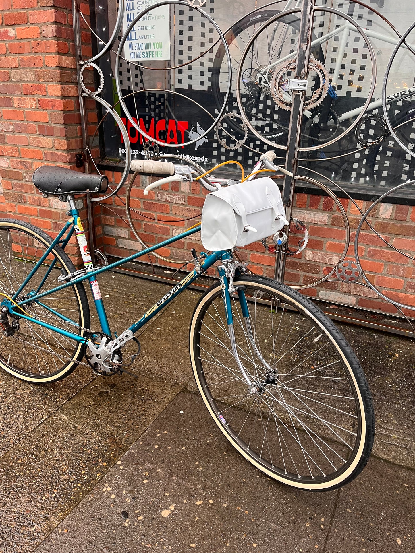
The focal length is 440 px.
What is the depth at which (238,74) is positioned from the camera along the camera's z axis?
3.04m

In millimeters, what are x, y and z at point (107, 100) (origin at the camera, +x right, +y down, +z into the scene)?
(-836, -1466, 3709)

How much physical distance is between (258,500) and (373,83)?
246 centimetres

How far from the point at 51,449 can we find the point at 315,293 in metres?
2.14

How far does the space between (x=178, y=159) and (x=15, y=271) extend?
5.37ft

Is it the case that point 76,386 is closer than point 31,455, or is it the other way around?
point 31,455

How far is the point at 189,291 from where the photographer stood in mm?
3787

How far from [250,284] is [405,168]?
162cm

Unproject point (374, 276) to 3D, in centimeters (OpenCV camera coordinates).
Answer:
(120, 0, 320)

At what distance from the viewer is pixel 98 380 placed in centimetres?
272

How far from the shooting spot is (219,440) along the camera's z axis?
229 cm

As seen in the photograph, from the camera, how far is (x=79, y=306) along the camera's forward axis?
247cm

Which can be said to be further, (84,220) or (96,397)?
(84,220)

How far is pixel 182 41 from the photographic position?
322cm

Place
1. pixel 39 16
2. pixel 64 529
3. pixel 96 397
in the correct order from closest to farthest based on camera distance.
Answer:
1. pixel 64 529
2. pixel 96 397
3. pixel 39 16

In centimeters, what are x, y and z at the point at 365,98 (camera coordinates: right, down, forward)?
(102, -114, 286)

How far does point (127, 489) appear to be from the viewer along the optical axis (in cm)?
201

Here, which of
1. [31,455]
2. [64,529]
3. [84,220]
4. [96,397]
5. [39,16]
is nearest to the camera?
[64,529]

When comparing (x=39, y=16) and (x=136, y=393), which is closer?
(x=136, y=393)

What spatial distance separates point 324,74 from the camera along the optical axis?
287 centimetres

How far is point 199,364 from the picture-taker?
2291mm

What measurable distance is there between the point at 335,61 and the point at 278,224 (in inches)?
62.3

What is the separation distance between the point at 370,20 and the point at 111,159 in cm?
223
